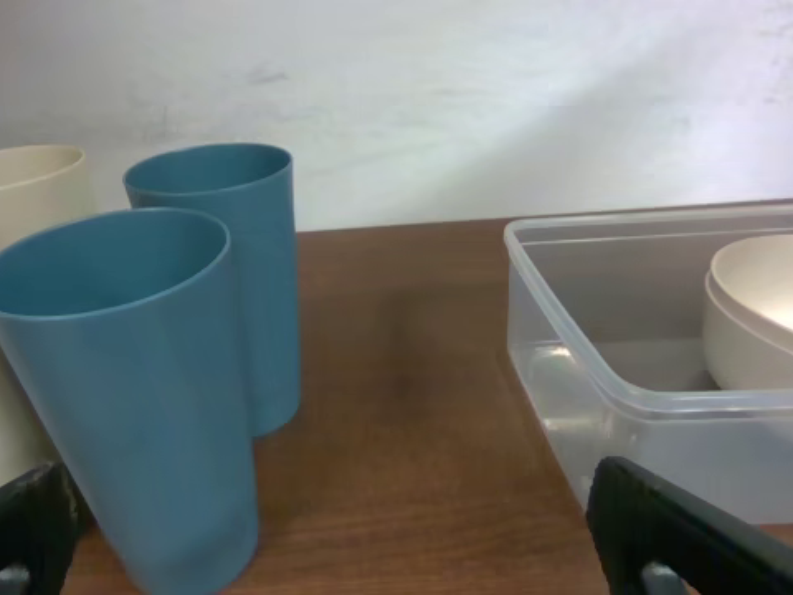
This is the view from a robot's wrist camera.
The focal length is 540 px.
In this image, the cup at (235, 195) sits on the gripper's left.
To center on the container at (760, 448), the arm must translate right.
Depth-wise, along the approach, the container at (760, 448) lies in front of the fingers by 108 millimeters.
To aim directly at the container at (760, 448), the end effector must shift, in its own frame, down.
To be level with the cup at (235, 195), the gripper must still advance 192 millimeters.
